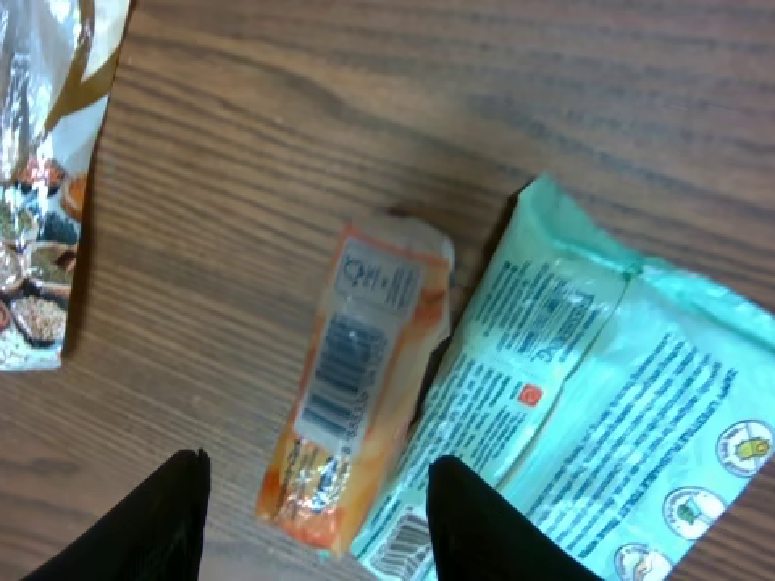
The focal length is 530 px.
In this image, how far are the gripper's fingertips from the snack packet at (381, 317)?
3.4 centimetres

What left-right shift would put the TCP in line with the teal packet at (622, 394)?
right 7.1 centimetres

How much reach is still needed along the approach axis to get level with the teal packet at (622, 394)?
3.1 centimetres

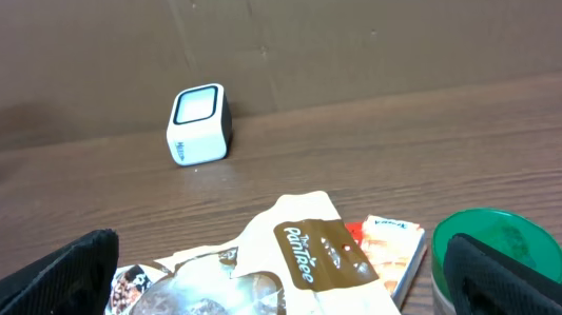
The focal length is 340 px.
In this image, how far are the gripper's fingertips from the green-lidded jar?
16.7 centimetres

What left-right shift would put the TCP in line with the white barcode scanner?
left 12.8 centimetres

How much reach is still needed along the approach axis to get level with the white barcode scanner?
39.9 centimetres

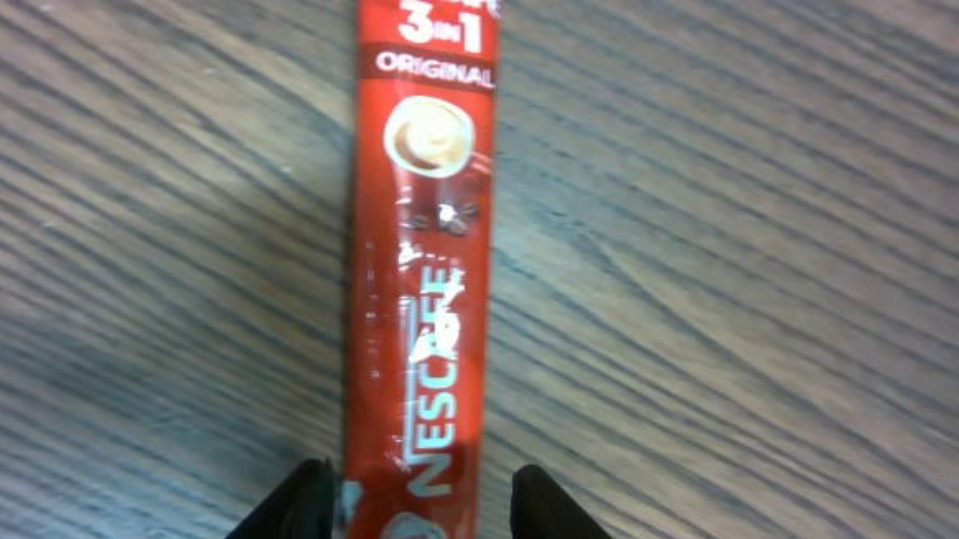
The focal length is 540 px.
In this image, how far are the gripper's fingertips from the red packet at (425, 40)?
8.6 centimetres

